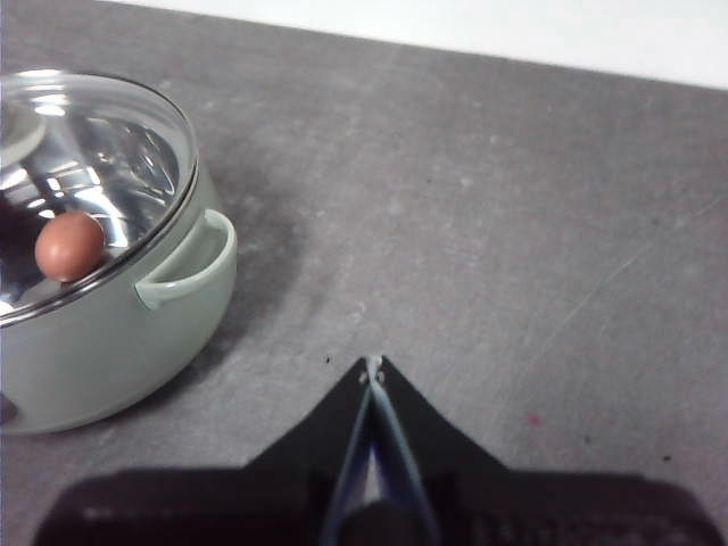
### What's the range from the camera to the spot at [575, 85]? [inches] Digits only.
26.0

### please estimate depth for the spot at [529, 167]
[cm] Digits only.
55.3

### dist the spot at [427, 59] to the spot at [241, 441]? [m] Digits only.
0.561

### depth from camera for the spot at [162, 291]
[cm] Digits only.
29.5

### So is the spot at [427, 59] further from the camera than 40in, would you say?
no

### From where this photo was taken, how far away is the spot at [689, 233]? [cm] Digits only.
48.9

